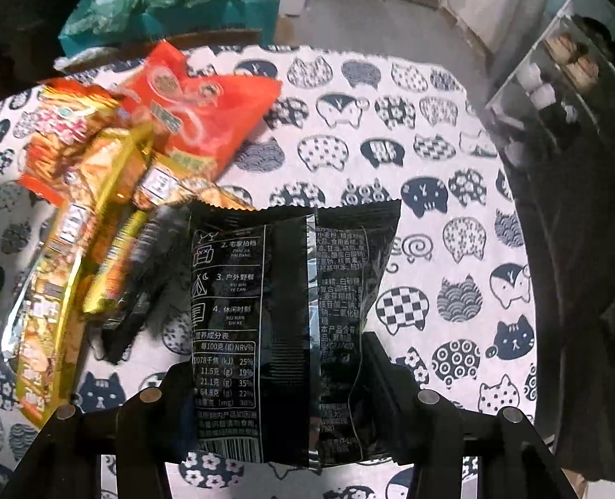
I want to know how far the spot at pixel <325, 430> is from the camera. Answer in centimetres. 8.1 centimetres
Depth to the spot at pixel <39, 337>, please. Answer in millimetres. 126 millimetres
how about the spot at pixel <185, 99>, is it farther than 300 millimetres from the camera No
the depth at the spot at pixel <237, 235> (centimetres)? 10.5 centimetres
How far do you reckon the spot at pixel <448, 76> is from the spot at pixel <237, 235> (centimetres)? 31.6 centimetres
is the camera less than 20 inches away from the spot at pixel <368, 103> Yes
